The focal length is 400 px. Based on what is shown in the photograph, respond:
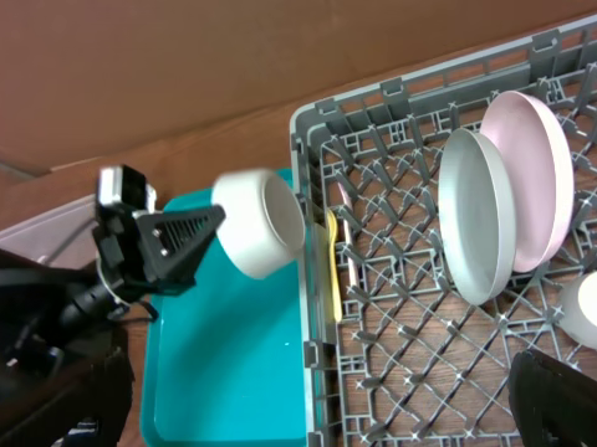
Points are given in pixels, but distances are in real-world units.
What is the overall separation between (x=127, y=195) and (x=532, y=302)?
0.46 m

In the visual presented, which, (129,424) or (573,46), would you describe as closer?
(573,46)

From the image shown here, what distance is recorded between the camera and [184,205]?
0.74 m

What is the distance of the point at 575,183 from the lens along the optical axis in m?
0.48

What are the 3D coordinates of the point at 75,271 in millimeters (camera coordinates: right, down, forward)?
(-208, 45, 387)

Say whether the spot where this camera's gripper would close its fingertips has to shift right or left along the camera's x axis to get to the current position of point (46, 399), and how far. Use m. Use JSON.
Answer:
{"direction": "left", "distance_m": 0.047}

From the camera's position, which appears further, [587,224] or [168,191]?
[168,191]

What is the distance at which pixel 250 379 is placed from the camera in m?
0.59

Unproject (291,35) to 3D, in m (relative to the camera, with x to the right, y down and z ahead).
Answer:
(-0.009, -0.278, 0.593)

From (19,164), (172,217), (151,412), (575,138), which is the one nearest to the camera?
(172,217)

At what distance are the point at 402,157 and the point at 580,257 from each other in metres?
0.26

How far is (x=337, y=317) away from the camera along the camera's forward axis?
0.53 meters

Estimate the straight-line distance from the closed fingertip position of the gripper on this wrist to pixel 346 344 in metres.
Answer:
0.46

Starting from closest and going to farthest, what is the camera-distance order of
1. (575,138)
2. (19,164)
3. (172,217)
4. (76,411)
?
1. (76,411)
2. (172,217)
3. (575,138)
4. (19,164)

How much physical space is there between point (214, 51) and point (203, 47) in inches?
0.67

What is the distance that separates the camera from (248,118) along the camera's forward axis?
76.1 centimetres

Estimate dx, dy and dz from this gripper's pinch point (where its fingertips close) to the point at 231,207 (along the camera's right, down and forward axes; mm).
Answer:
(-67, -49, 289)

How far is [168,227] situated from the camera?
380mm

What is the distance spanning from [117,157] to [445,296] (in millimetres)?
730

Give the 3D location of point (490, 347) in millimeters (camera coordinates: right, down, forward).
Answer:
(226, 145, 461)

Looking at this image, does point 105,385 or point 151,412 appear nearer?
point 105,385

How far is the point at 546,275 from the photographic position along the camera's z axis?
0.46 m

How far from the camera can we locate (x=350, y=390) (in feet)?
1.68

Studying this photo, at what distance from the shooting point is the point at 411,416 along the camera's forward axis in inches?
18.61

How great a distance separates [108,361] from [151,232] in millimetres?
302

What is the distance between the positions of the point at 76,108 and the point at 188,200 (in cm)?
27.4

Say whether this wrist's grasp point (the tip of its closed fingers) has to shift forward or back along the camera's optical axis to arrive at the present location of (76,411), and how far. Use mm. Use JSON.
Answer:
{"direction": "back", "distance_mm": 18}
